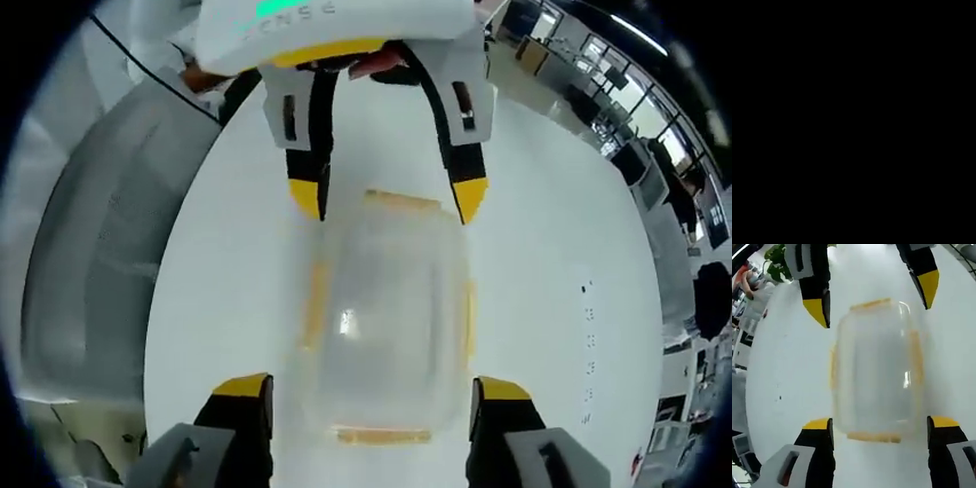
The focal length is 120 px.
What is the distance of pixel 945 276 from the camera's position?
0.177m

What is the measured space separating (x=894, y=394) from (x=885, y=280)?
0.882 feet

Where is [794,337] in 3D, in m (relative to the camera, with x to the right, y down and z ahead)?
(-0.192, -0.086, 0.351)

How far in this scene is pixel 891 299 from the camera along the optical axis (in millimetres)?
227

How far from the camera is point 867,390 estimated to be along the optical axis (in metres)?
0.209

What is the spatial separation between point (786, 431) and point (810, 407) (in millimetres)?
153

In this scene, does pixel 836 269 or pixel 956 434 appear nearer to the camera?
pixel 956 434

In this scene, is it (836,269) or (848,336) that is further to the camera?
(836,269)

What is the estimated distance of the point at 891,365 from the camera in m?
0.199

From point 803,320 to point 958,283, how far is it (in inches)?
17.58

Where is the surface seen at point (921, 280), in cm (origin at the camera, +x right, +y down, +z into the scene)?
(5.4, -7.5, 7.6)

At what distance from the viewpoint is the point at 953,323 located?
159 millimetres

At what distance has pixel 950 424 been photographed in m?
0.067

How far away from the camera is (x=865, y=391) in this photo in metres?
0.211

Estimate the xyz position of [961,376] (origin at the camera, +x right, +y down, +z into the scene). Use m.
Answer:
(0.166, 0.019, 0.140)

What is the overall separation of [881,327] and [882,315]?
0.091 feet

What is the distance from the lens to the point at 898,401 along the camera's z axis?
18.1cm

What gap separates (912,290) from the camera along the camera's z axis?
0.688ft

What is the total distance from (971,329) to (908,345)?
13.2 cm

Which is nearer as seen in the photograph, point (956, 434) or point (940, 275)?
point (956, 434)

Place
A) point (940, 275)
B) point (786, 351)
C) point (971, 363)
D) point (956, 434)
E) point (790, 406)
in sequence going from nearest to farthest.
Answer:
point (956, 434) → point (971, 363) → point (940, 275) → point (790, 406) → point (786, 351)

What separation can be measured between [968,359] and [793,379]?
0.393 metres

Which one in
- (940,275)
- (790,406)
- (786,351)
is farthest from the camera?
(786,351)
